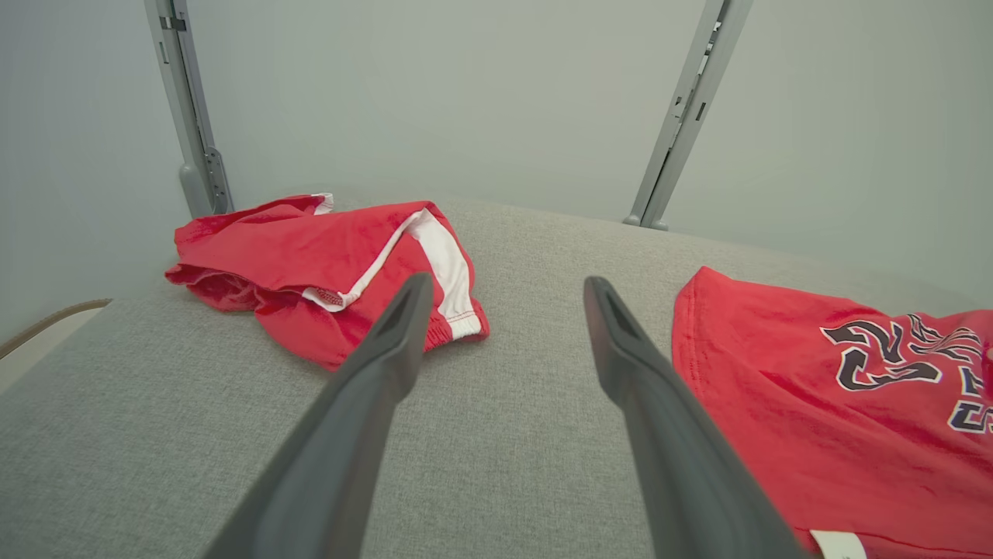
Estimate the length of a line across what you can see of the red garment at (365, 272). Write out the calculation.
Real span ≈ 19.6 cm
Endpoints: (208, 304), (464, 252)
Apparent span = √((464 - 208)² + (304 - 252)²) = 261 px
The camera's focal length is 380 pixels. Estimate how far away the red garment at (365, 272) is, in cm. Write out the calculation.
Depth = focal length · real span / apparent span = 380 · 19.6 / 261 = 28.5 cm
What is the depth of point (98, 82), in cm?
51.8
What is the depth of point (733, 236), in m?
0.883
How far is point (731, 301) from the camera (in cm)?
33.5
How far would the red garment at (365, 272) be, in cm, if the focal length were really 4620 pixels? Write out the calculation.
Depth = focal length · real span / apparent span = 4620 · 19.6 / 261 = 346.9 cm
